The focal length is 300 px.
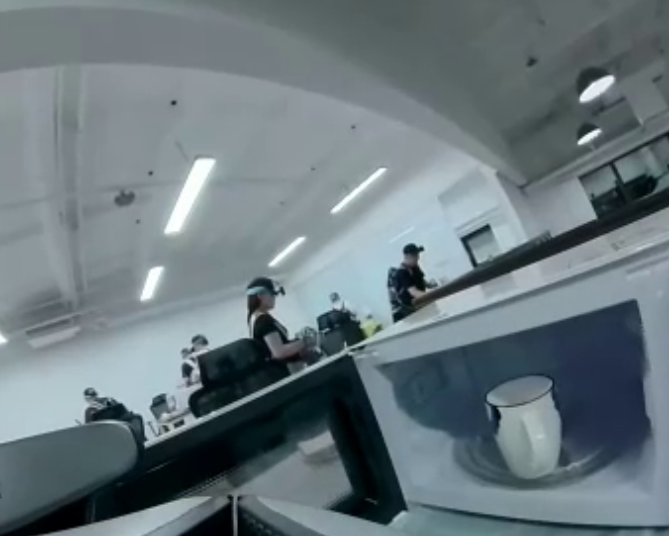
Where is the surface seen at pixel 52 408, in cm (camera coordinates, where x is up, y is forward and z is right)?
(-205.5, 300.2, -441.9)

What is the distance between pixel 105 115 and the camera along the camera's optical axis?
2177mm

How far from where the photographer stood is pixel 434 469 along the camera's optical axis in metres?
0.357

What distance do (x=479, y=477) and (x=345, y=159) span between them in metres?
5.384

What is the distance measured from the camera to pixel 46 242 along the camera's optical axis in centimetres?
261.9

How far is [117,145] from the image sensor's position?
2526 millimetres

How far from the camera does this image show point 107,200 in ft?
9.757

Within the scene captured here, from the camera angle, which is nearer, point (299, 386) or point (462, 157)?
point (299, 386)

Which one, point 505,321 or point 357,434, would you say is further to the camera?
point 357,434

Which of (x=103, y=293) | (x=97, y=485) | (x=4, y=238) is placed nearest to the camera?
(x=97, y=485)

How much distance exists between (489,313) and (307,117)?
413.1 centimetres

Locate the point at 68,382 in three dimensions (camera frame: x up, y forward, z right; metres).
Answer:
(-1.698, 3.357, -4.287)

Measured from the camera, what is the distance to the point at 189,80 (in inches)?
96.46

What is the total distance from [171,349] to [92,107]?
13.165 ft

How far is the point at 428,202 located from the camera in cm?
531.8

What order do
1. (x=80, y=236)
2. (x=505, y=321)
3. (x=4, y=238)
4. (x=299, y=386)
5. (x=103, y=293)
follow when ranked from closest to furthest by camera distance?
(x=505, y=321), (x=299, y=386), (x=4, y=238), (x=80, y=236), (x=103, y=293)

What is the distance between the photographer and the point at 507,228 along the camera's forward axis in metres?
4.716

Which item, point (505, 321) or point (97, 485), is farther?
point (505, 321)

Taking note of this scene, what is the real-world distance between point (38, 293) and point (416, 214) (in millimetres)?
6344

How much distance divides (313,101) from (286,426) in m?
4.026

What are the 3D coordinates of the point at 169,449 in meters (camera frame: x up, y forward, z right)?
(-0.170, 0.217, -0.151)

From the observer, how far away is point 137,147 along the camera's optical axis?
8.910 ft

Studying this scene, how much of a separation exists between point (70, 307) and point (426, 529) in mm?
5737
